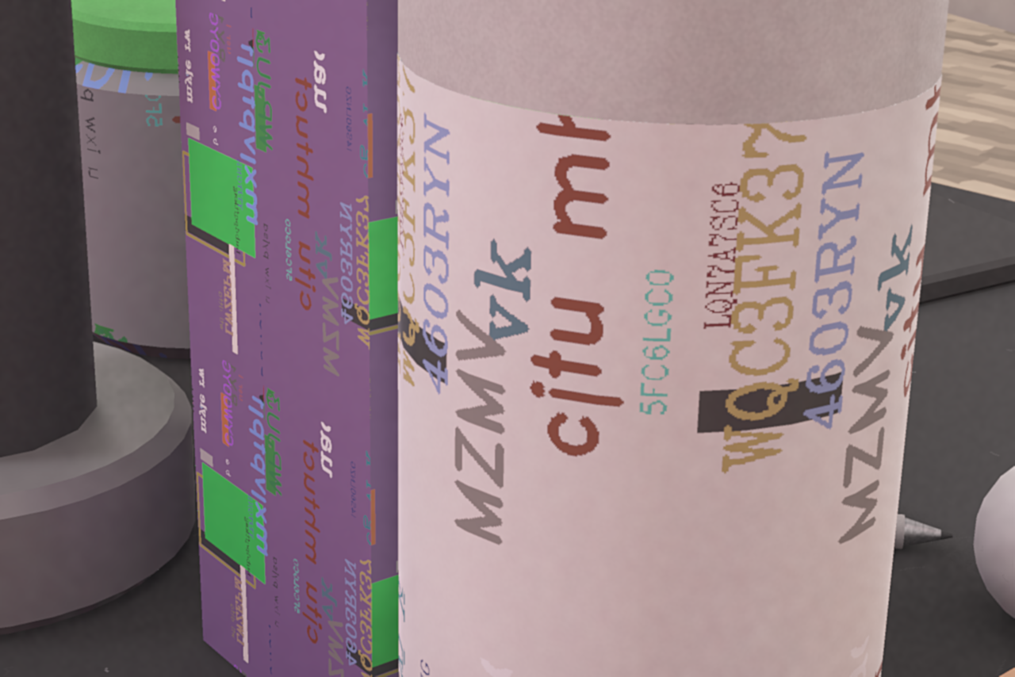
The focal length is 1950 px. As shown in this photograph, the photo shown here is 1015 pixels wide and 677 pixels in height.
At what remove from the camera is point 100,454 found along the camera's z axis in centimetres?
45.3

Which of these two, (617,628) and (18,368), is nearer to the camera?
(617,628)

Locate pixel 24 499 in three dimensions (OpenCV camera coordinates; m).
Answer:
(-0.108, 0.036, 0.434)

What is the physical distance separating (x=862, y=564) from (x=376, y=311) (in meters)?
0.10

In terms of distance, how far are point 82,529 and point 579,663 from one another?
17.0cm

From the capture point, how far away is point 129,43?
1.853 feet

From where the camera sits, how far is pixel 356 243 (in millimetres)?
352

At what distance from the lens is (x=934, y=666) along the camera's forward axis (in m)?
0.44

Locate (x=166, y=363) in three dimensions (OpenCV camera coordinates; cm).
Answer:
(-10.5, 0.8, 59.8)

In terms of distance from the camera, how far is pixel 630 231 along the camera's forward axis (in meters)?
0.28

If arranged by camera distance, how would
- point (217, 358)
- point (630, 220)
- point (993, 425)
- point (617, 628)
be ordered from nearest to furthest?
point (630, 220) → point (617, 628) → point (217, 358) → point (993, 425)

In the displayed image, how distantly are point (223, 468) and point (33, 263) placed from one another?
7.0cm

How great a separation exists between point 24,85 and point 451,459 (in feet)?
0.55

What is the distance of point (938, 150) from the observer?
3.21m

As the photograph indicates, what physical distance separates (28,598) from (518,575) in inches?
6.72

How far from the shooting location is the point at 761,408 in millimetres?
296

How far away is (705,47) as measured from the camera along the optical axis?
0.27 m

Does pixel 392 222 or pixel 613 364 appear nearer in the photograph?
pixel 613 364

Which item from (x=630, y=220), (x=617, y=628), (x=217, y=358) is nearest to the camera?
(x=630, y=220)

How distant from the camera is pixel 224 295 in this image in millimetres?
398

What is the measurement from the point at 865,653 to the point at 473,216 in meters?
0.10

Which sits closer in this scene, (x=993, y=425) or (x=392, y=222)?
(x=392, y=222)

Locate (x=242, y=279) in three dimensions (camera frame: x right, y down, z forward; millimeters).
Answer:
(-53, -12, 391)
